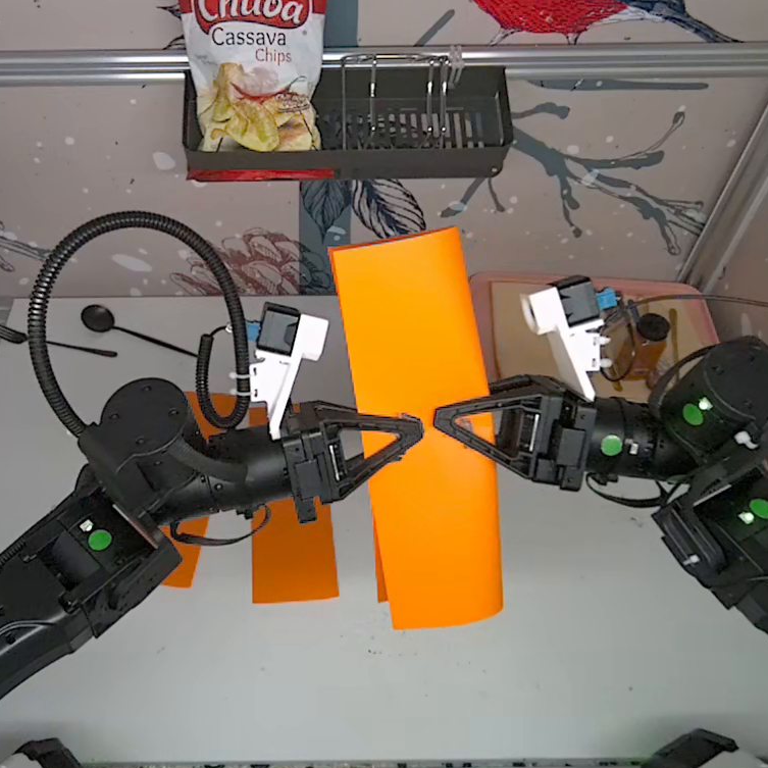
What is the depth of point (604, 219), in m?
1.20
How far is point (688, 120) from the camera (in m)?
1.07
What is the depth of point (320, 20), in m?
0.86
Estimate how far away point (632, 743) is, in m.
0.82
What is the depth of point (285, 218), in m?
1.18
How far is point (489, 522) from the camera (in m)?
0.56
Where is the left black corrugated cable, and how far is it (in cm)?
(37, 286), 42.0 cm
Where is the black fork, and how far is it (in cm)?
(9, 334), 120.0 cm
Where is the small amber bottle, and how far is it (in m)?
(652, 328), 1.077 m
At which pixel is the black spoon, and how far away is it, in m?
(96, 318), 1.189 m
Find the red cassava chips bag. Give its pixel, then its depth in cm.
(254, 16), 83.0 cm
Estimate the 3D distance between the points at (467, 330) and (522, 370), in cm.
62.7
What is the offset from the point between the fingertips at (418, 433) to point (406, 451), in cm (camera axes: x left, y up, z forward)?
0.9, -1.3, 0.3
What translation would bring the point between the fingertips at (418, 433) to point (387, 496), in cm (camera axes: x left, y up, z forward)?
2.2, -4.8, 1.1
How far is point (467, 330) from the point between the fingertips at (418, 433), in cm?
8.4
